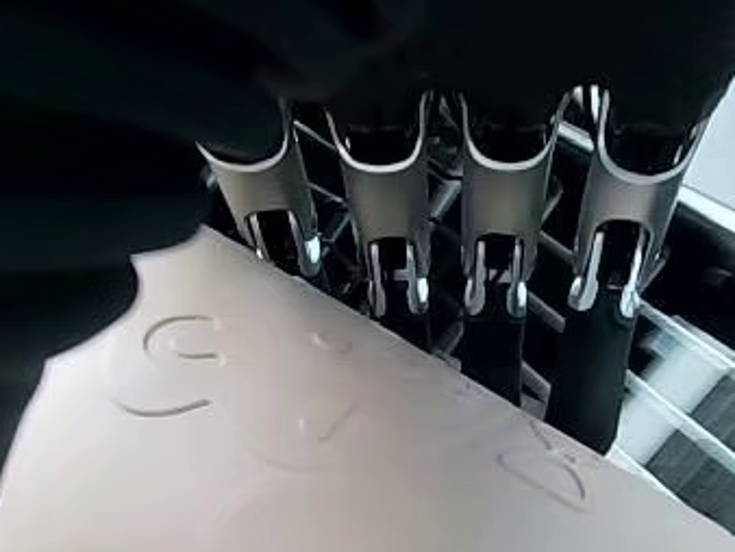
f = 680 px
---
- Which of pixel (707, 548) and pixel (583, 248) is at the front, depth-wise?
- pixel (707, 548)
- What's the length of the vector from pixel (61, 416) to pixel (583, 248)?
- 83mm
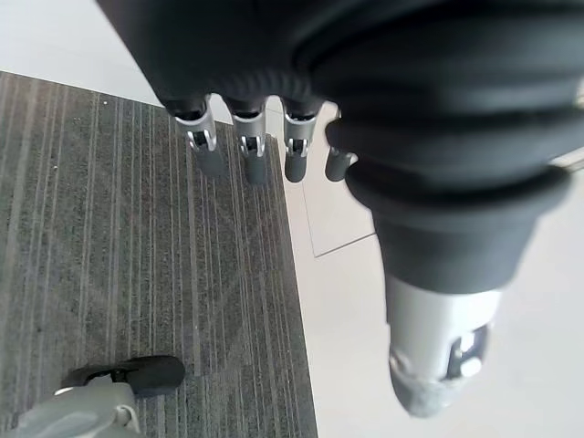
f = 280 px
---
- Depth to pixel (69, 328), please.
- 499mm
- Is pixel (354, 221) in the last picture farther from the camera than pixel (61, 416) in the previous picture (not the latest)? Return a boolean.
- true
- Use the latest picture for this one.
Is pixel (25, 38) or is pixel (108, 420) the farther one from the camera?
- pixel (25, 38)
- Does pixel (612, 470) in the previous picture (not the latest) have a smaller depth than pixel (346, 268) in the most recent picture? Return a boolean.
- true
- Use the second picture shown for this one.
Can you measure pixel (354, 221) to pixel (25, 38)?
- 705mm
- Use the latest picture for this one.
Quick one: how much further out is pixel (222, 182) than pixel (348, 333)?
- 150mm
